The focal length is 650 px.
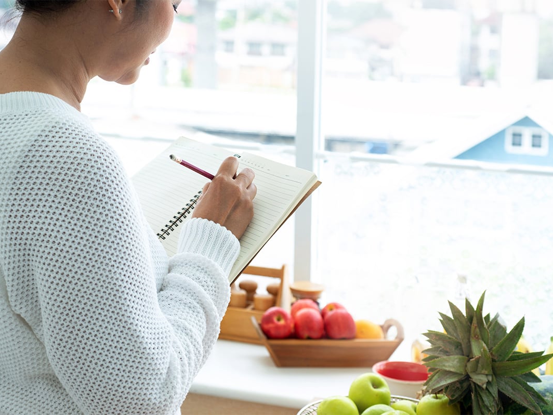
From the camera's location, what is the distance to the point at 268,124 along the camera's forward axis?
6.14 ft

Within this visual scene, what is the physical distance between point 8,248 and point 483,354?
2.39 ft

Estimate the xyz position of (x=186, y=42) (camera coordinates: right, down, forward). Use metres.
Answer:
(-0.26, -0.48, 1.88)

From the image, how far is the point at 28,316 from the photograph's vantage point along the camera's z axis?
606 mm

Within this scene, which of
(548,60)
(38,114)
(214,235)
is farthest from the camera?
(548,60)

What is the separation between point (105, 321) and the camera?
0.58 meters

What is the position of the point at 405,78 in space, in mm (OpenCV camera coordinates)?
(337, -338, 1716)

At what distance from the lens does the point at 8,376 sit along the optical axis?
25.6 inches

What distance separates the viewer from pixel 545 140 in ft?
5.37

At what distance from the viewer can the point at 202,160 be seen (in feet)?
3.35

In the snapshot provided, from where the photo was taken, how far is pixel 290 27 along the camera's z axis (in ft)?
5.90

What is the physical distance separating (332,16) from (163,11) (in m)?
1.11

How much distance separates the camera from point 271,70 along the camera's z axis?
6.01 ft

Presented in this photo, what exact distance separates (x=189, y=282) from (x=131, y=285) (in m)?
0.12

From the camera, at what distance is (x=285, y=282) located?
178 cm

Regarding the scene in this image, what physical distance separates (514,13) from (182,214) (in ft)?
3.53

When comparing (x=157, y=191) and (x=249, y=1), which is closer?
(x=157, y=191)

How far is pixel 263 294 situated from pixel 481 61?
2.77 ft

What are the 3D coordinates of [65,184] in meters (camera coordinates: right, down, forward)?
(-0.18, -0.02, 0.56)

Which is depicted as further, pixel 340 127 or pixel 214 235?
pixel 340 127

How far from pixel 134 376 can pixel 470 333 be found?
0.63 m

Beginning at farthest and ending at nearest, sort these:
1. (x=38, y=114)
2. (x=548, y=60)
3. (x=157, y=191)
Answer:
(x=548, y=60), (x=157, y=191), (x=38, y=114)
